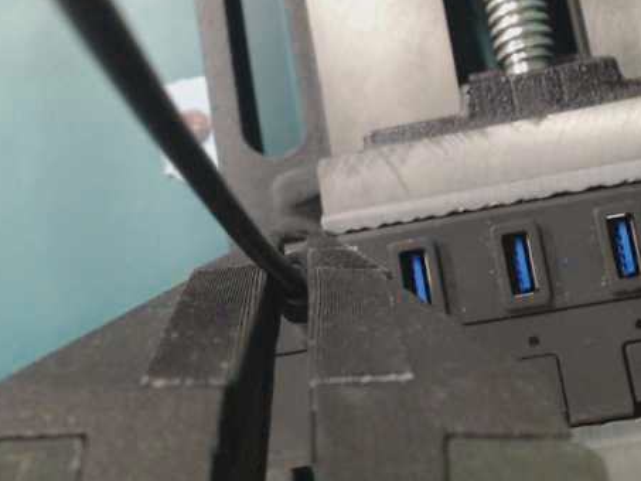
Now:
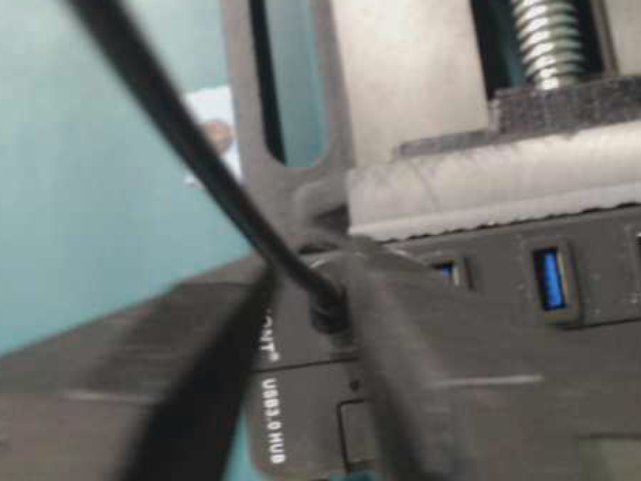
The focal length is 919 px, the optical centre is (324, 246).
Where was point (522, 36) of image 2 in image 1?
[493, 20]
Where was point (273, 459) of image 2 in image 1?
hidden
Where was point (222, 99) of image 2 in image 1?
[199, 89]
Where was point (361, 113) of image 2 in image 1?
[334, 102]
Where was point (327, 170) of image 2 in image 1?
[304, 159]
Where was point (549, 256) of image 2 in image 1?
[519, 241]
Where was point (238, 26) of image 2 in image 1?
[213, 16]
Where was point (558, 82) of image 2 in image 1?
[527, 66]
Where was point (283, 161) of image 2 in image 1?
[260, 151]
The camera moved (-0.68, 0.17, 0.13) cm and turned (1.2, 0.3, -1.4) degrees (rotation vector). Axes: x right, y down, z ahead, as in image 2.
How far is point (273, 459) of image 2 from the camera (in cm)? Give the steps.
Match in image 1: hidden, so can't triangulate
Depth ≈ 18.3 cm
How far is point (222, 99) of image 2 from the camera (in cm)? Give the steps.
Match in image 1: (199, 89)
Lens distortion: small
Corrected for the turn = (199, 89) rotated by (-1.2, -0.3, 1.4) degrees = (198, 106)
Disparity in x = 198 − 222 = -24 px
Pixels from centre = 198 − 324 = -126 px
Depth = (focal length × move right − pixels from centre × move ahead) ÷ disparity = (919 × (-0.68) − (-126) × 0.13) ÷ (-24) = (-624.92 − (-16.38)) ÷ (-24) = -608.54 ÷ (-24) = 25.4 cm
